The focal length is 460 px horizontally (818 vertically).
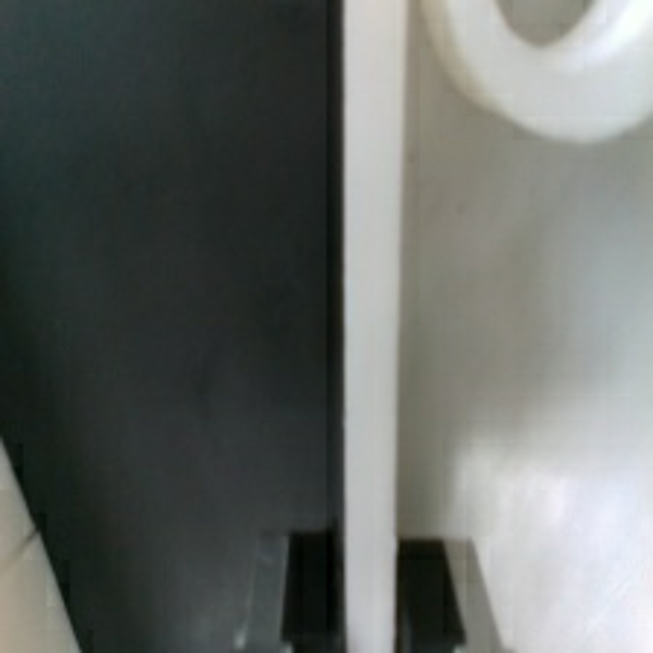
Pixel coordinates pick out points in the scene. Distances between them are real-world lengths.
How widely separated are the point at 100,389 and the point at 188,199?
0.035 metres

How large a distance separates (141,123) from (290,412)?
0.153 feet

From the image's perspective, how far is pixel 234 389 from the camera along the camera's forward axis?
0.104 metres

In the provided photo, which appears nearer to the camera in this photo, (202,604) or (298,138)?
(298,138)

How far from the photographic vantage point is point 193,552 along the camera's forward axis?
11.2 centimetres

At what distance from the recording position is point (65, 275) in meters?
0.104

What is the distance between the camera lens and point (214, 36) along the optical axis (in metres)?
0.092

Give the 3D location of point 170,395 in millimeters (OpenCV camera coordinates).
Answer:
(-37, 10, 106)

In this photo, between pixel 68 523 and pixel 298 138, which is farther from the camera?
pixel 68 523

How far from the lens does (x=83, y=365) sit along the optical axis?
0.107 meters

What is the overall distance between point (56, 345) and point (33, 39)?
0.125 feet

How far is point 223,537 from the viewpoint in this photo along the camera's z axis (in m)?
0.111

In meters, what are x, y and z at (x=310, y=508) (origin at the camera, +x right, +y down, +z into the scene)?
(-0.005, 0.024, 0.106)

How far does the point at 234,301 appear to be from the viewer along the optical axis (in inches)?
3.95

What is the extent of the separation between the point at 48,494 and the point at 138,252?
4.5cm

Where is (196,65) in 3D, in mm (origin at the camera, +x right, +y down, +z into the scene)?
(-27, -29, 93)

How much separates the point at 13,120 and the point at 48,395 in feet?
0.117

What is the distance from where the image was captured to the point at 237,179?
0.096 metres

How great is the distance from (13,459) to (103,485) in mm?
23

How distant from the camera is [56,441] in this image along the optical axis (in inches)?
4.39
